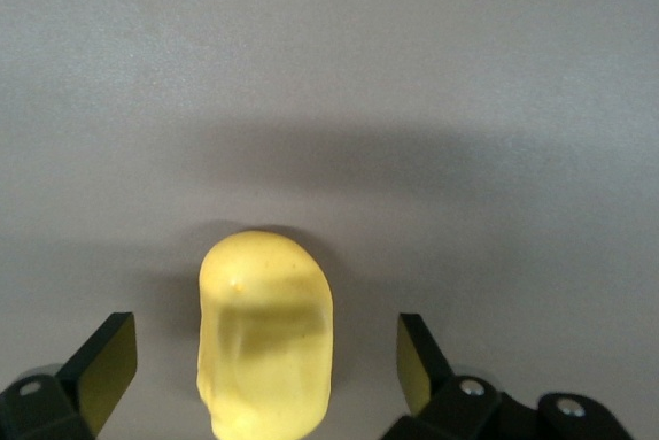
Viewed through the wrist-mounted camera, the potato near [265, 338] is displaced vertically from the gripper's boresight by 0.8cm up.
